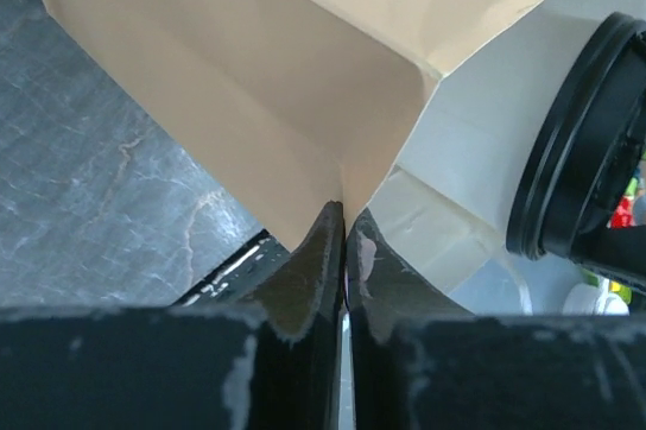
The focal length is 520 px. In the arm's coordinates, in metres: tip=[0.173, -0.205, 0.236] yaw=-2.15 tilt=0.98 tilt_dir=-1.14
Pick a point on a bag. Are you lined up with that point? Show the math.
Bag: pixel (334, 11)
Going straight down, the gripper lands at: (124, 149)
Error right in the picture ≈ -0.023 m, ignoring height (the point only appears right of the landing spot because of the viewpoint)
Error up in the picture ≈ 0.051 m
Picture right, in the arm's axes = (cos(yaw), sin(yaw)) = (cos(-2.15), sin(-2.15)) = (-0.547, -0.837)
Picture up, in the arm's axes = (-sin(yaw), cos(yaw)) = (0.837, -0.547)
Move = error right × picture right + error up × picture up = -0.023 × (-0.547, -0.837) + 0.051 × (0.837, -0.547) = (0.055, -0.009) m
Goal = tip + move = (0.173, -0.205) + (0.055, -0.009) = (0.228, -0.214) m
Length of the move = √(0.055² + (-0.009)²) = 0.056 m
Lined up (within 0.02 m)? 0.056 ≥ 0.02, so no
